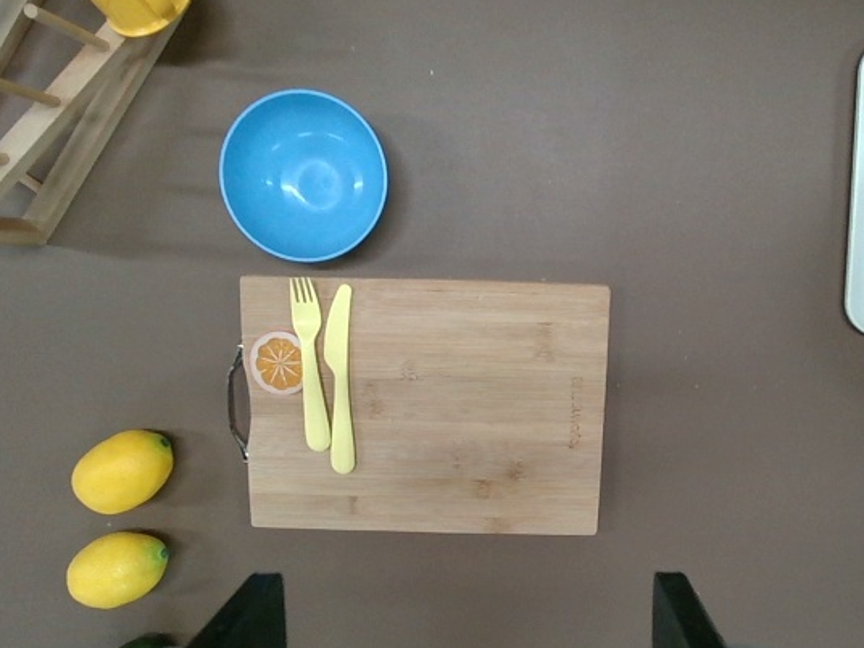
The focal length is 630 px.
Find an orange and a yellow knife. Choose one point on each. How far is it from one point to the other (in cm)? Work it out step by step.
Orange: at (276, 371), depth: about 56.0 cm
Yellow knife: at (337, 326), depth: about 55.4 cm
Gap in the image plane: about 7.0 cm
Depth gap = 56.0 - 55.4 = 0.6 cm
Straight-line distance = sqrt(gap in the image plane^2 + depth gap^2) = sqrt(7.0^2 + 0.6^2) = 7.0 cm
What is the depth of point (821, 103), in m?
0.547
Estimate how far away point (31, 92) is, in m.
0.440
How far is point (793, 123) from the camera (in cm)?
54.9
